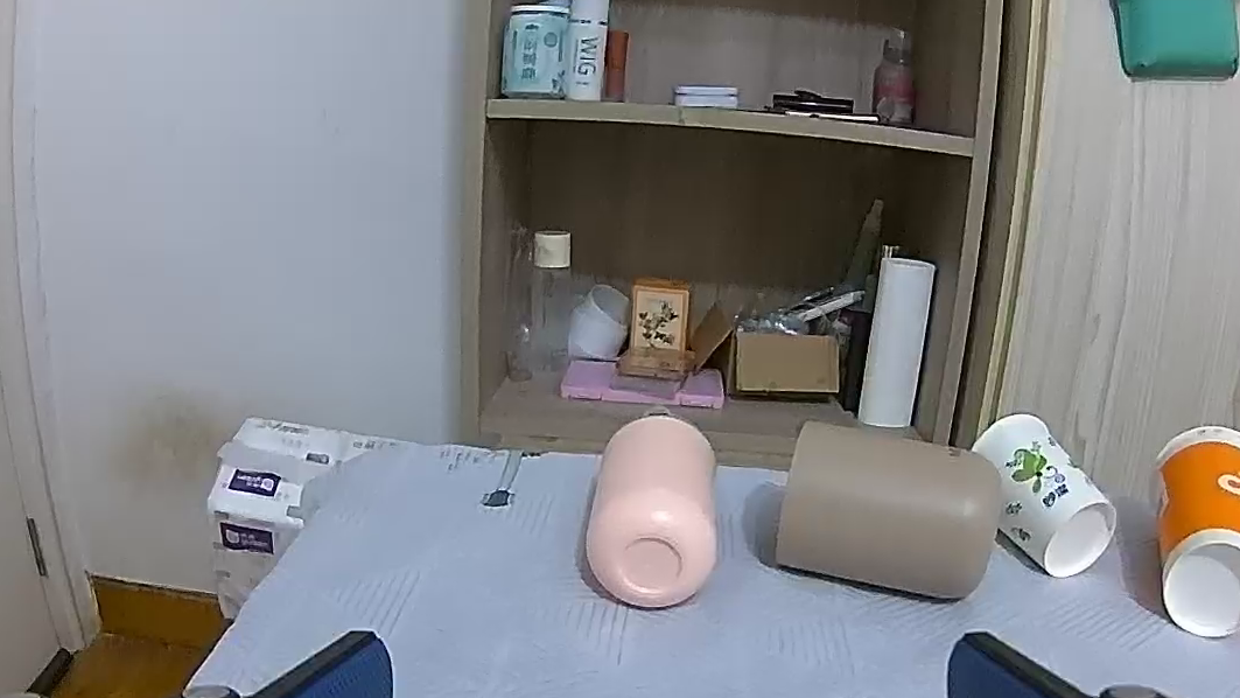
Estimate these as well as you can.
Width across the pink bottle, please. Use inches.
2.2
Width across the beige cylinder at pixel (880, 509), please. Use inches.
4.1
